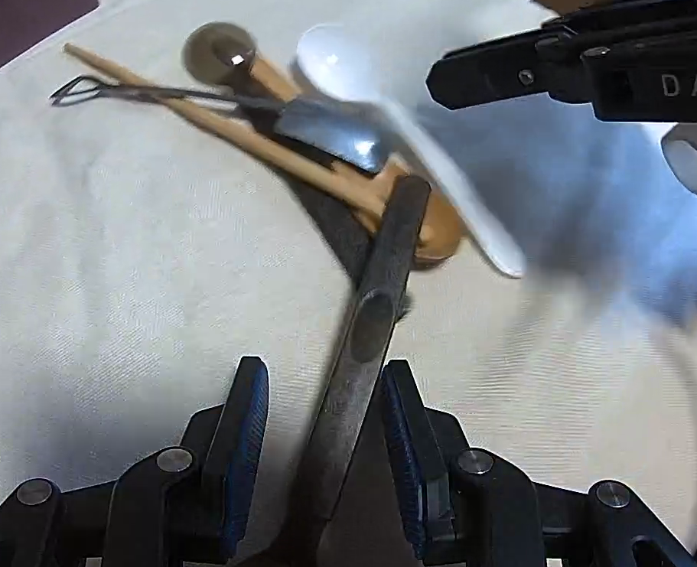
camera-to-white spoon located at (395, 127) distance (cm):
17.1
viewer distance to the dark spoon located at (364, 332) (cm):
12.5
the dark spoon located at (364, 332) to the white spoon located at (395, 127) dist (cm):
8.6
camera depth of the point at (288, 469) (cm):
11.9
lens-to-point at (620, 322) distance (cm):
15.0
the point at (454, 360) camera range (cm):
13.9
